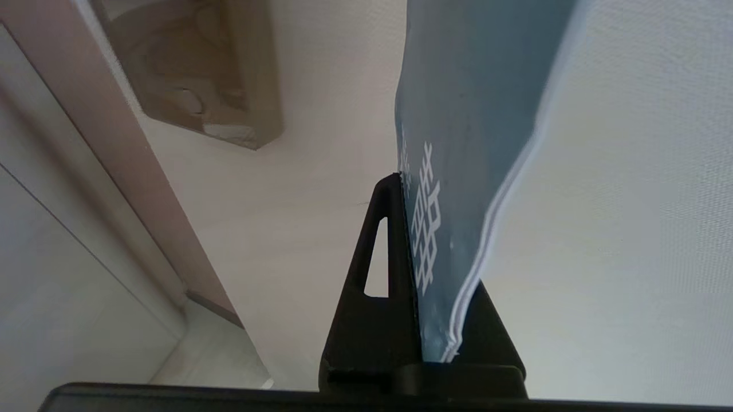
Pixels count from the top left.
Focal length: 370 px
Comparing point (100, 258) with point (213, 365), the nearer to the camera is point (100, 258).
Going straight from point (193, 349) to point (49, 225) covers 51.6 cm.
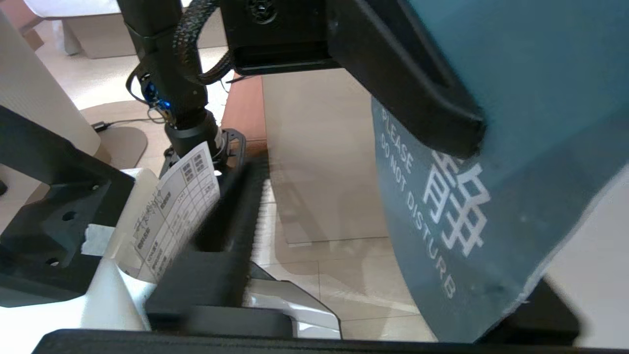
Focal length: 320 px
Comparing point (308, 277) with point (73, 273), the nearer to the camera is point (73, 273).
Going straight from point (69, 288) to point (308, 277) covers 88.5 cm.
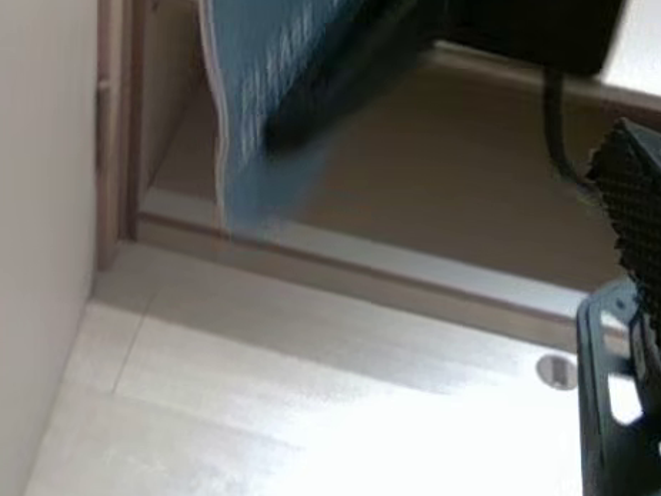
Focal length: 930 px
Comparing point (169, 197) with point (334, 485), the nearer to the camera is point (334, 485).
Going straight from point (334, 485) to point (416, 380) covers 20.9 cm.
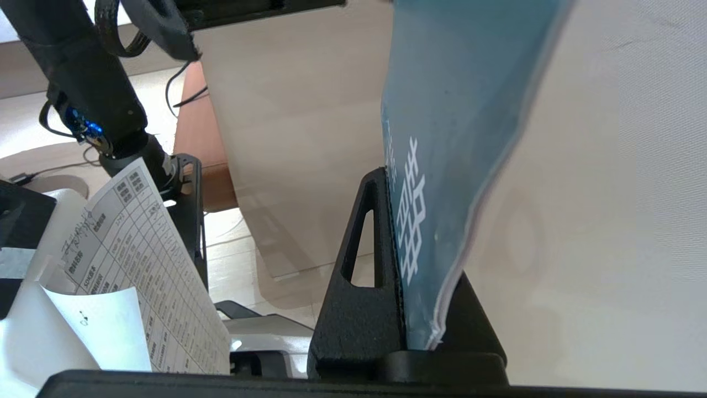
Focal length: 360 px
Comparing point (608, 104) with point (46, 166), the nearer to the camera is point (608, 104).
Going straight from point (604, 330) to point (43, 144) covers 221.1 cm.
